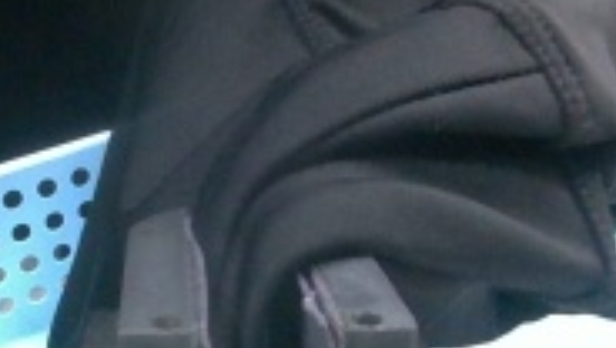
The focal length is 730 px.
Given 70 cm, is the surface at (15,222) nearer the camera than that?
yes
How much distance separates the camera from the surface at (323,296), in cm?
9.0
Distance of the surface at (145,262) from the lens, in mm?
95
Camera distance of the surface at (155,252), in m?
0.101
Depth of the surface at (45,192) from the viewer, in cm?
29.1
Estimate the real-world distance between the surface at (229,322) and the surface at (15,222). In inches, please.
8.6
